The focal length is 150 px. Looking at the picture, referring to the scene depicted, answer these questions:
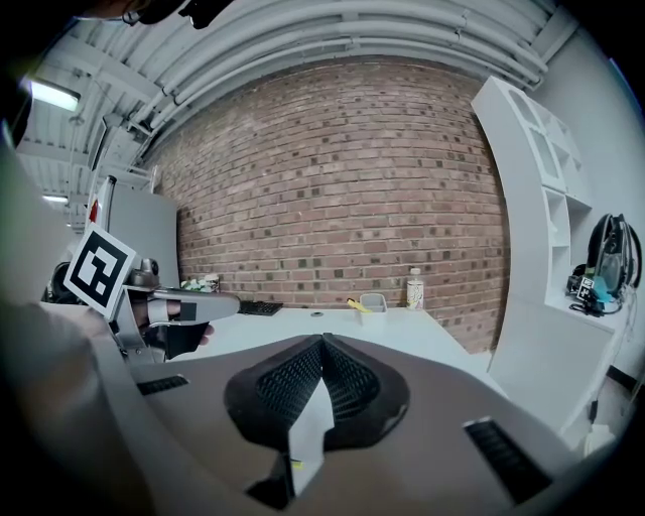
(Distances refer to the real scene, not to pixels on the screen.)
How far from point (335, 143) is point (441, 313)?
1.015 m

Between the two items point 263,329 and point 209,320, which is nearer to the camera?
point 209,320

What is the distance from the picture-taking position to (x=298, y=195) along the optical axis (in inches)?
28.36

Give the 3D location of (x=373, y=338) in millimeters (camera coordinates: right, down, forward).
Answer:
(155, 246, 432)

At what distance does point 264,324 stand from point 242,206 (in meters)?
0.645

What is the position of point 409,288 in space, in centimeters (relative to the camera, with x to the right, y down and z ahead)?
(35.4, 12.1, 57.2)

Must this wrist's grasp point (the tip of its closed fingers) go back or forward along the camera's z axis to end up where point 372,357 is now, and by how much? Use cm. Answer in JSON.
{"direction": "back", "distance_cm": 3.6}

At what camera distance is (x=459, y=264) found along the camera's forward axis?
59.7cm

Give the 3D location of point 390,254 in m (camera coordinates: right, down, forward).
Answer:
(0.304, -0.022, 0.659)

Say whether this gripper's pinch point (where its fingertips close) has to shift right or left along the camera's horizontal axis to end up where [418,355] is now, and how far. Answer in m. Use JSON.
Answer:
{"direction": "right", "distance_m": 0.250}

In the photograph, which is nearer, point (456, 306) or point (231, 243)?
point (456, 306)

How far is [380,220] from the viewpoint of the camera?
658mm

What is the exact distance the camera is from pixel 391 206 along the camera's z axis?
0.644m

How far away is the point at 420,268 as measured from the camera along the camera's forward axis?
25.05 inches

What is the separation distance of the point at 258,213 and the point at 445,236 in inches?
37.50

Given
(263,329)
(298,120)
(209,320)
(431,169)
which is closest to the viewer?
(209,320)

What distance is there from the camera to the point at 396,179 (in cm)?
63.0

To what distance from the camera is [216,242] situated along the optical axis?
0.835 metres

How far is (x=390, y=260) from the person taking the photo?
26.01 inches

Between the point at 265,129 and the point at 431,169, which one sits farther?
the point at 265,129

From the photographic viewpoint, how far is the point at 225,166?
0.797 metres

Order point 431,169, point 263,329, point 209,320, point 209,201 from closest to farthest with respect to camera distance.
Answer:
point 209,320 → point 263,329 → point 431,169 → point 209,201

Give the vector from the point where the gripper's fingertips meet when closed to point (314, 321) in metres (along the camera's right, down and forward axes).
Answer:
(-0.027, 0.198, 0.479)

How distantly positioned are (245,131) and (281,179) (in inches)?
20.11

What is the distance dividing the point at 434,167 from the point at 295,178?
27.72 inches

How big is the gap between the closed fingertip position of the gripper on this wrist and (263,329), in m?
0.530

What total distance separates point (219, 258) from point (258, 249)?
0.306m
